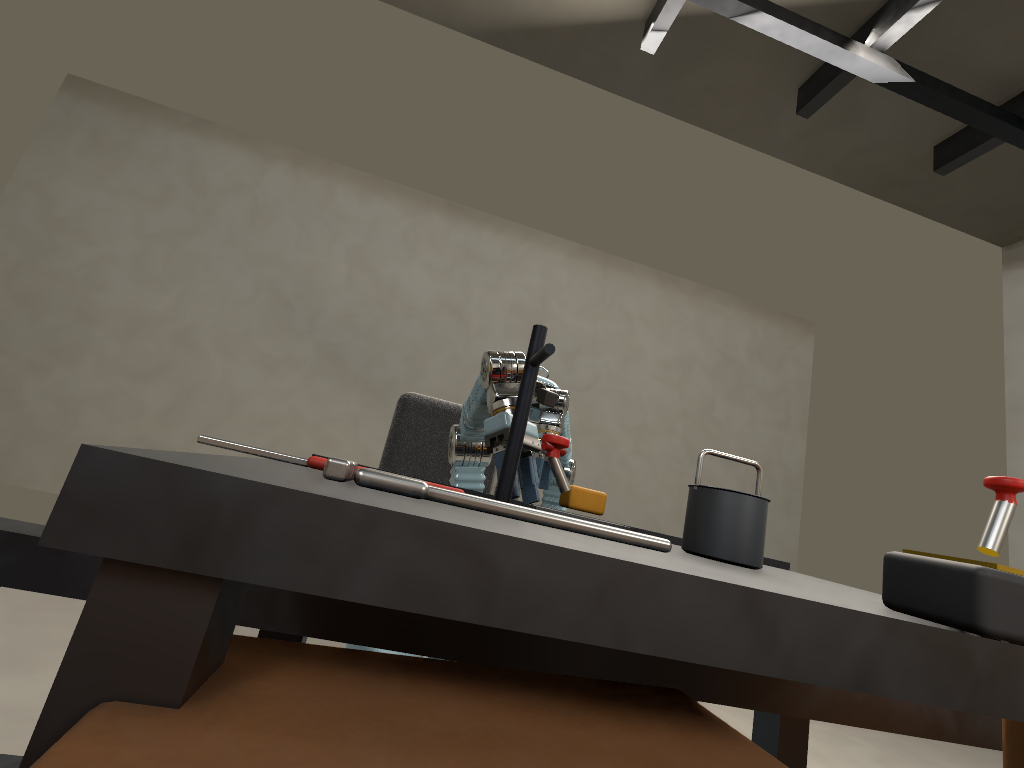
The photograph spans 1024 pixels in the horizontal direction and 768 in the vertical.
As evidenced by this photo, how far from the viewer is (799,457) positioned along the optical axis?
6145 mm

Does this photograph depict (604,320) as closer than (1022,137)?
No

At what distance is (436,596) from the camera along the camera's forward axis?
25.8 centimetres

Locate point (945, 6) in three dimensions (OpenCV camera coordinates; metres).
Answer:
(2.530, -2.203, 2.704)

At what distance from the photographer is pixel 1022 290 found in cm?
416.5

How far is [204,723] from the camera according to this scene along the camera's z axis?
0.765 ft

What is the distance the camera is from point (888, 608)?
0.419 m

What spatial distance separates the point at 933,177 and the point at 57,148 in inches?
328.73

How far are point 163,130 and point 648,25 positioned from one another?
5.199 meters

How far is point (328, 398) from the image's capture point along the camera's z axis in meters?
4.993

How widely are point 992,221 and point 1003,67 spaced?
1.769 m

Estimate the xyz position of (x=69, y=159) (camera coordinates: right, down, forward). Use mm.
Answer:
(-4642, -2355, 4861)

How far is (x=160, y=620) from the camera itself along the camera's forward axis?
245 millimetres

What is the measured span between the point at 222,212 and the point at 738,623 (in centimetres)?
619.5

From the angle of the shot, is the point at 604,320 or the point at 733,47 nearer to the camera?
the point at 733,47

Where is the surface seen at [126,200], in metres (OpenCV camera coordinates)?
(-4.085, -1.944, 4.910)

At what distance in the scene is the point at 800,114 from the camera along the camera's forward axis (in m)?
3.309

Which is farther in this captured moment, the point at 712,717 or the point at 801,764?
the point at 801,764

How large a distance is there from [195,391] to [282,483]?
17.795 feet

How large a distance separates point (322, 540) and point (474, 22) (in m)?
4.216

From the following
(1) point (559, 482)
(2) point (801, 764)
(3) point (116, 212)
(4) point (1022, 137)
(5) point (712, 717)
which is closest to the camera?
(5) point (712, 717)

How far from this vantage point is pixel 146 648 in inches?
9.50

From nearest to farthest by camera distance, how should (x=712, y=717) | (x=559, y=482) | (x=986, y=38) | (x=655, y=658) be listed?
1. (x=712, y=717)
2. (x=559, y=482)
3. (x=655, y=658)
4. (x=986, y=38)
